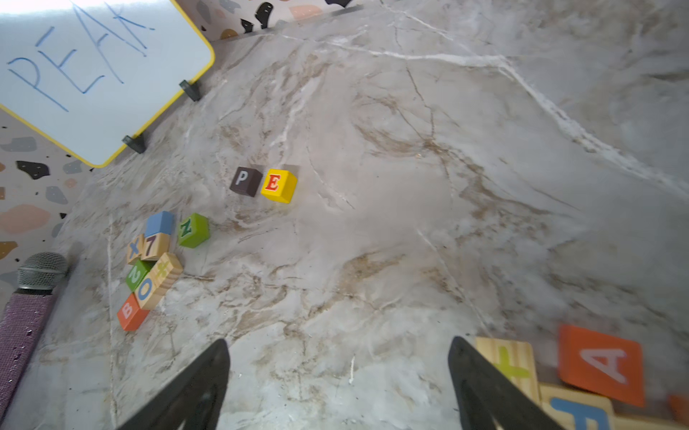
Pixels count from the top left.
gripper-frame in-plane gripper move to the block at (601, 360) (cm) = right 14, down 4
